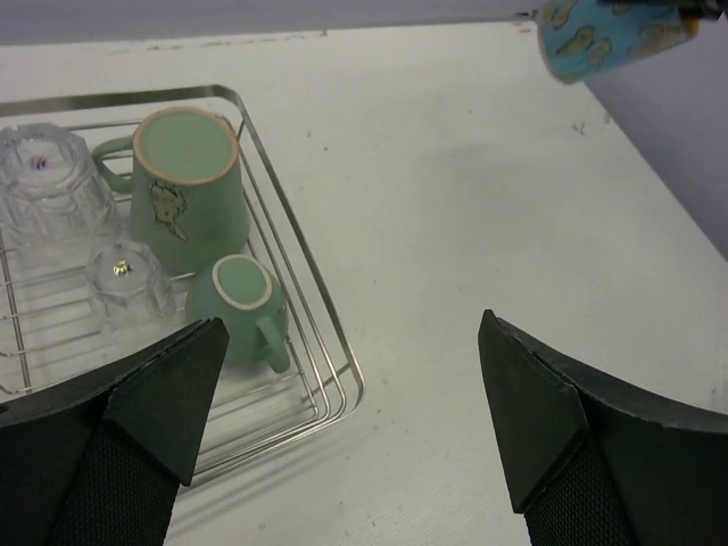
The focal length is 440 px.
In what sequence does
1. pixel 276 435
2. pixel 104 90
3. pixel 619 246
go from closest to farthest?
pixel 276 435 < pixel 104 90 < pixel 619 246

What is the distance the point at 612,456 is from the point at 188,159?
324 mm

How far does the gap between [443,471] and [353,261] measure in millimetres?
225

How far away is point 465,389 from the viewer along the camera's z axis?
447 mm

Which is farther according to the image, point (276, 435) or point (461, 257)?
point (461, 257)

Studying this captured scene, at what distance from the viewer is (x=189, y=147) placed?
0.324m

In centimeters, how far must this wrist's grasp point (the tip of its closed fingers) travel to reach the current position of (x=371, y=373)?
28.7

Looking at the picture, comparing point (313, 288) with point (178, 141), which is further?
point (313, 288)

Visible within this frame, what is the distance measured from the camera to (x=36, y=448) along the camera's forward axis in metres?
0.066

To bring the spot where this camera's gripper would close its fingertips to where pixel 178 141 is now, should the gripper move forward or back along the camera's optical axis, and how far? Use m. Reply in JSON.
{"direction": "forward", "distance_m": 0.175}

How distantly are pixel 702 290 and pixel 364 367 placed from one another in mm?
520

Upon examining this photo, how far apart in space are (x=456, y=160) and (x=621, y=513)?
56.2cm

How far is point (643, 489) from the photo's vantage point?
0.200 ft

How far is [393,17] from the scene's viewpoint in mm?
710

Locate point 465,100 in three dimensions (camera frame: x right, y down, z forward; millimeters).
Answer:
(140, -260, 654)

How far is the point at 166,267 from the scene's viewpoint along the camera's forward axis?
388mm

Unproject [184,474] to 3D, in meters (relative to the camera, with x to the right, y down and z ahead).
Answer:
(-0.050, 0.053, 0.118)

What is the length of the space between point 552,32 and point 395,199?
0.229 meters

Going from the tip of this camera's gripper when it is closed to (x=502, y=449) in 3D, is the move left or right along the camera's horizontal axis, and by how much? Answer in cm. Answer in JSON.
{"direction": "right", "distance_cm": 4.5}

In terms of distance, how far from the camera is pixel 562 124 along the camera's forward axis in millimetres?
701

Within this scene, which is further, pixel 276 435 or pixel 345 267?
pixel 345 267

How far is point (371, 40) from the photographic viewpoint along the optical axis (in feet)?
2.149

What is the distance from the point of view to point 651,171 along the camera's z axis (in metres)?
0.718

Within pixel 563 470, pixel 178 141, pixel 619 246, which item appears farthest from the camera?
pixel 619 246

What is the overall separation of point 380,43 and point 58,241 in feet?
1.704

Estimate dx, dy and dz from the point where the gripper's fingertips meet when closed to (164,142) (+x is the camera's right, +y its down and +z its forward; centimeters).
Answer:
(-14.2, -12.1, 17.1)

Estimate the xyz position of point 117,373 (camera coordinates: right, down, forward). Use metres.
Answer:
(-0.055, 0.021, 0.096)
